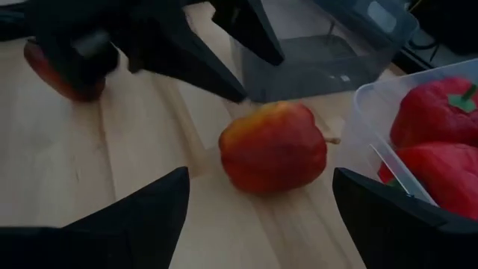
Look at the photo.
Input: How far are the pincers' tips from the red pepper @ (441, 163)?
Output: That's about 0.131 m.
